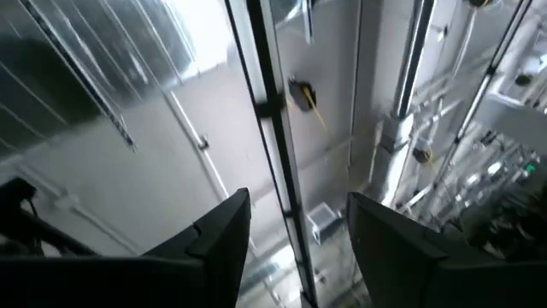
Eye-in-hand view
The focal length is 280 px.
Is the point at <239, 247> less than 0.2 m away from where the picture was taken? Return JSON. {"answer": true}
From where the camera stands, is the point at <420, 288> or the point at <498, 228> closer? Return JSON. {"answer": "point at <420, 288>"}
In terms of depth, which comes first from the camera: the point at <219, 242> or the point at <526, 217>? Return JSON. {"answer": "point at <219, 242>"}
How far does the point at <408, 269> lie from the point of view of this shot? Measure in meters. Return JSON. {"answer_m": 0.069}
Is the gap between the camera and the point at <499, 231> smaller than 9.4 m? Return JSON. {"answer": true}
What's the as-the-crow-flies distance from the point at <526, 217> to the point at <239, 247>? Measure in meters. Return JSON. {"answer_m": 5.192}
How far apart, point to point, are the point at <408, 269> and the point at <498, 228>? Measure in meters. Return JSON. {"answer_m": 5.153}
